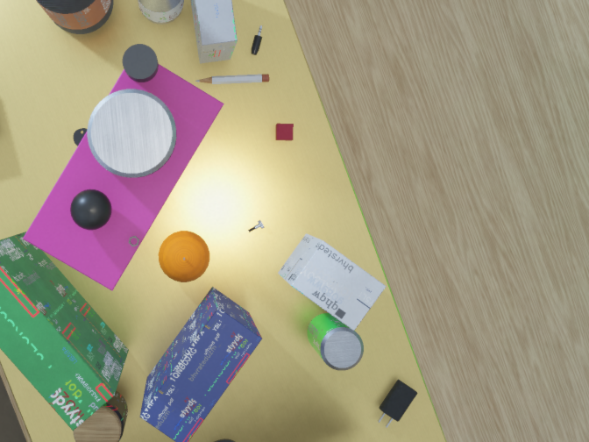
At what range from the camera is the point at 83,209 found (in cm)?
92.2

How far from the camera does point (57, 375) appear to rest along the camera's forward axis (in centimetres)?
99.8

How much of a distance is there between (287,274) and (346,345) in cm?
11.5

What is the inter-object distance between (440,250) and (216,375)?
96.4cm

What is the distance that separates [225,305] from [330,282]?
0.13 m

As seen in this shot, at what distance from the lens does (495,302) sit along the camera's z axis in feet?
6.48

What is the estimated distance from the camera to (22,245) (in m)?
1.17

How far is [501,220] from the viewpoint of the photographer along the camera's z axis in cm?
196.9

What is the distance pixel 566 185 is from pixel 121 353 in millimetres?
1107

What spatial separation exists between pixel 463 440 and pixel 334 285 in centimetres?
95.7

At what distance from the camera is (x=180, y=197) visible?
50.40 inches

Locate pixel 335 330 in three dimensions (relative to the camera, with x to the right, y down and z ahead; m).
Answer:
(0.049, 0.131, 1.177)

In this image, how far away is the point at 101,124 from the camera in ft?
3.03

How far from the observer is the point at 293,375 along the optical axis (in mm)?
1307

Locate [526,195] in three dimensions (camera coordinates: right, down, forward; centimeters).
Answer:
(46.3, -5.2, 197.2)

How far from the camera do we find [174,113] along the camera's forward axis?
96.7cm

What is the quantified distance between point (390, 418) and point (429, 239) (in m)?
0.69

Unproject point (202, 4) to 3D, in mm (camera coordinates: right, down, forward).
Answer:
(-104, -244, 1102)
